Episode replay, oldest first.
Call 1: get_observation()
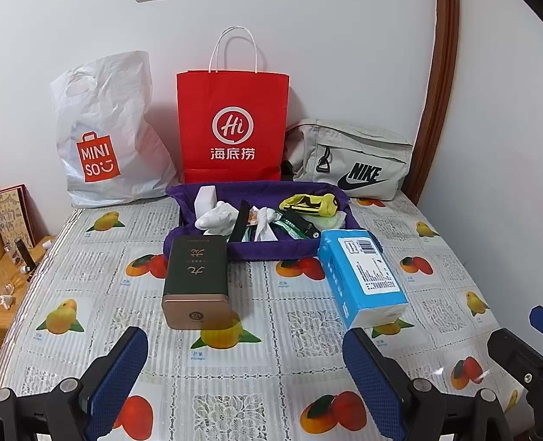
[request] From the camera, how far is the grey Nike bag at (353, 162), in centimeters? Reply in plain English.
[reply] The grey Nike bag at (353, 162) is at a depth of 61 centimetres.
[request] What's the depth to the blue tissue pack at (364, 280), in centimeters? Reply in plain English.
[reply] The camera sees the blue tissue pack at (364, 280) at a depth of 34 centimetres.
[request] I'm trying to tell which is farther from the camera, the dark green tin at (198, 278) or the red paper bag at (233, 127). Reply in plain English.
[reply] Depth comparison of the dark green tin at (198, 278) and the red paper bag at (233, 127): the farther is the red paper bag.
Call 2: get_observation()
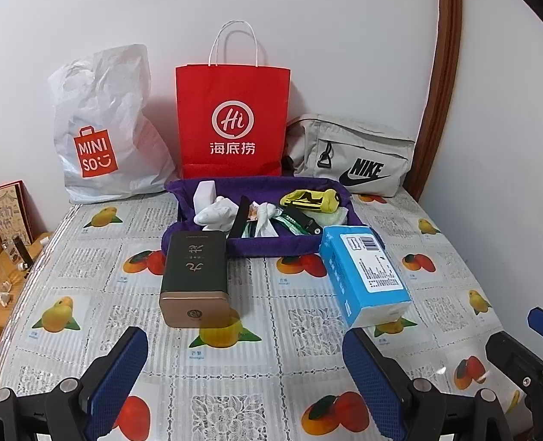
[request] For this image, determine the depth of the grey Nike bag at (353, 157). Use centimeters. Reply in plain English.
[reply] The grey Nike bag at (353, 157) sits 59 centimetres from the camera.
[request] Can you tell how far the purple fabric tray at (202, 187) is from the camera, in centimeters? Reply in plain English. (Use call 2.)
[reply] The distance between the lens and the purple fabric tray at (202, 187) is 47 centimetres.
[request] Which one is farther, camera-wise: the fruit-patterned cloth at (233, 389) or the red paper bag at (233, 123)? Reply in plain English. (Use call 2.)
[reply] From the camera's viewpoint, the farther of the fruit-patterned cloth at (233, 389) and the red paper bag at (233, 123) is the red paper bag.
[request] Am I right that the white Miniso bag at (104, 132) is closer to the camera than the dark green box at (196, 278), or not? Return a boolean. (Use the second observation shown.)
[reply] false
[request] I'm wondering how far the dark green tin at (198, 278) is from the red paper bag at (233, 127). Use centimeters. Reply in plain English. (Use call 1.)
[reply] The distance of the red paper bag at (233, 127) from the dark green tin at (198, 278) is about 35 centimetres.
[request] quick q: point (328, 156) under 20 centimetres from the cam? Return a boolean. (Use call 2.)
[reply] false
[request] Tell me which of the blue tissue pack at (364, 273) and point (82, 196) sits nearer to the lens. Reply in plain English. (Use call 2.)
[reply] Of the blue tissue pack at (364, 273) and point (82, 196), the camera is closer to the blue tissue pack at (364, 273).
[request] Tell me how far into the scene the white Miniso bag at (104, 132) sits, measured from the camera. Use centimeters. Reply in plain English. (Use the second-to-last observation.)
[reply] The distance from the camera to the white Miniso bag at (104, 132) is 40 centimetres.
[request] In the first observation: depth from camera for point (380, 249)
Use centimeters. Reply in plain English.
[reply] Along the camera's viewing axis, point (380, 249) is 50 centimetres out.
